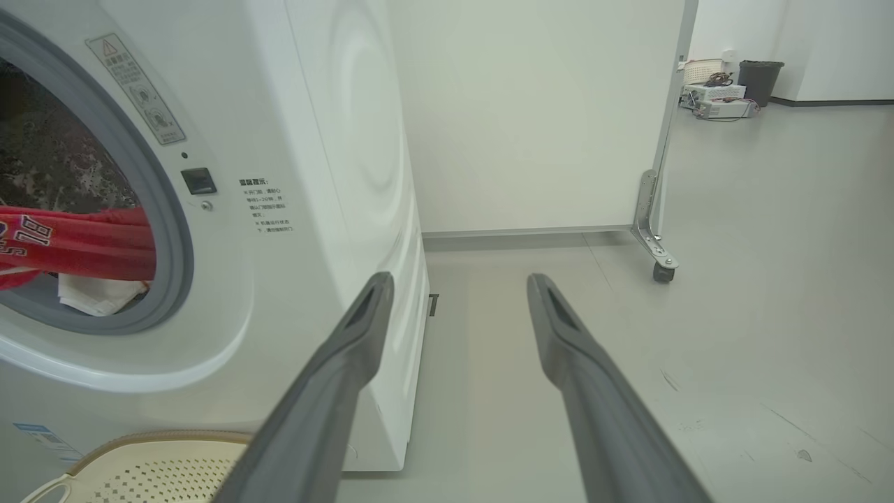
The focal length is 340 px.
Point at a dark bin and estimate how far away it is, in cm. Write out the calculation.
Location: (758, 72)
Edges: (739, 71), (774, 85)
Span in the image = sqrt((774 - 739)^2 + (85 - 71)^2) = 38 px
Actual span: about 22.8 cm
Depth = focal length * actual span / span in the image = 340 * 22.8 / 38 = 204.0 cm
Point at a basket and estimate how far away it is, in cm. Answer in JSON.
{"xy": [163, 467], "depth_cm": 44.3}
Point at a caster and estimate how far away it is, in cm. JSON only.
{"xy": [662, 274], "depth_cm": 81.6}
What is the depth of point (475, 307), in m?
0.81
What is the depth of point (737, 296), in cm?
76.3
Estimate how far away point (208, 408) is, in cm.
40.2
